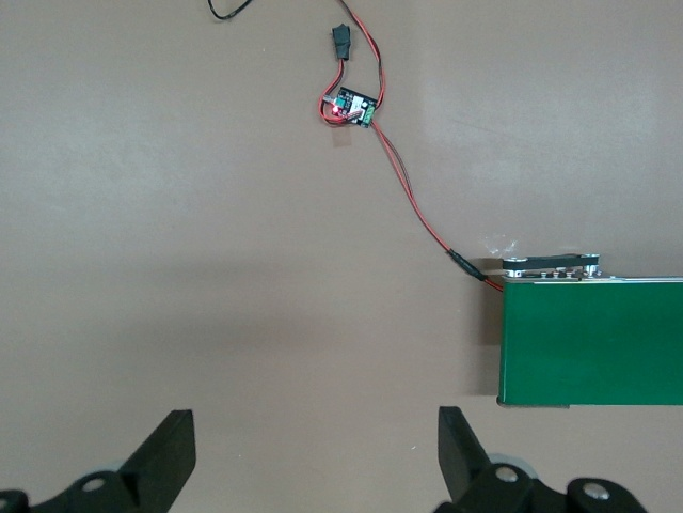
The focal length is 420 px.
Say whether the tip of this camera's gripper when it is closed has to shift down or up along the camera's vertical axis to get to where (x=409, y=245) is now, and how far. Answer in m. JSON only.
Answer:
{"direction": "up", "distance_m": 0.083}

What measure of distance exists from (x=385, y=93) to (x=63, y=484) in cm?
72.6

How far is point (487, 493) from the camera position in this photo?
3.85 inches

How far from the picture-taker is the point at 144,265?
0.559 m

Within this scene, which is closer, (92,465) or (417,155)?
(417,155)

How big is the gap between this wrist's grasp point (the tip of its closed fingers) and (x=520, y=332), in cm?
38.1

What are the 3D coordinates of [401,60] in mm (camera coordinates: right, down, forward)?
(70, -246, 506)

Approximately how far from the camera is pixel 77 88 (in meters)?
0.528

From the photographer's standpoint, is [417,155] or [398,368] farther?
[398,368]

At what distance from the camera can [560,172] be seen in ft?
1.694

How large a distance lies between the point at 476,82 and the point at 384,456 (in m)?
0.514

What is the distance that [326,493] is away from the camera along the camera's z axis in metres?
0.599

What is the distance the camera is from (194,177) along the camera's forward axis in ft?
1.767

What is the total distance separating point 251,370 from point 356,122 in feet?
1.184

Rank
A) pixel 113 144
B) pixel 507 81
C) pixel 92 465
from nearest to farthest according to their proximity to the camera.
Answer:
1. pixel 507 81
2. pixel 113 144
3. pixel 92 465

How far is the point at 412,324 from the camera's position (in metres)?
0.555

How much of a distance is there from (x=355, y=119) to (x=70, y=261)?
43.1 cm

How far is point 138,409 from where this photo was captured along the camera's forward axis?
59.2 centimetres

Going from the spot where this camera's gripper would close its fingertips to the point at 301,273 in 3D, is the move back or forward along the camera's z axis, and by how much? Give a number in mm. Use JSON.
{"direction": "forward", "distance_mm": 387}

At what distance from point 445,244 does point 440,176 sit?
8.6 cm

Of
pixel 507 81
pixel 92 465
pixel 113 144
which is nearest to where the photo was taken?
pixel 507 81

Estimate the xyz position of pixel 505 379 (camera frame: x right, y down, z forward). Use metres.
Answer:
(0.191, 0.141, 0.490)

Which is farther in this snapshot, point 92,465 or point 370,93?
point 92,465

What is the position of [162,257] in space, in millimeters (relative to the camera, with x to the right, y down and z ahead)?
(-246, -6, 556)

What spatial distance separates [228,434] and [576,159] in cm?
59.6

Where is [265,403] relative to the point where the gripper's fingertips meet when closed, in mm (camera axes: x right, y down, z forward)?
(-102, 138, 417)

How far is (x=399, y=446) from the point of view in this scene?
58.2 cm
